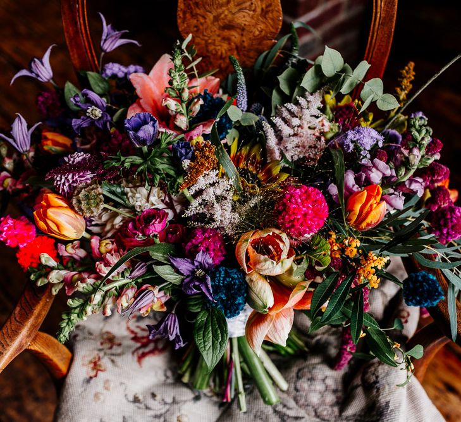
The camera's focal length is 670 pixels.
How far is the flower stem at (238, 375) from the white astilbe plume at (298, 130)?
about 0.326 metres
Can you tell if the flower stem at (238, 375) is more than 0.54 metres away from the camera?
yep
Work out how far point (100, 225) is from point (126, 191).
about 0.060 metres
how far between point (36, 310) and point (372, 166)
about 0.396 metres
If I'm looking through this camera, how far away is the white astilbe plume at (298, 130)?
about 0.691 metres
How far back from the lens is point (126, 191)?
about 0.681 metres
Looking at this photo, what's the depth of point (372, 166)?
about 0.664 metres
What distance separates point (36, 310) from the camera?
about 0.744 metres
